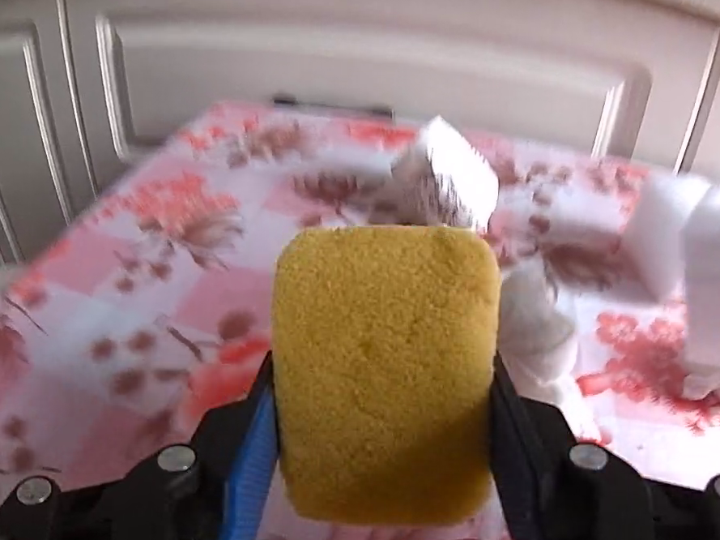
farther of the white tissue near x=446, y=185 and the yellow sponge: white tissue
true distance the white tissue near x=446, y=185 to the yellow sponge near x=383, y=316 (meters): 0.21
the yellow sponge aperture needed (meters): 0.05
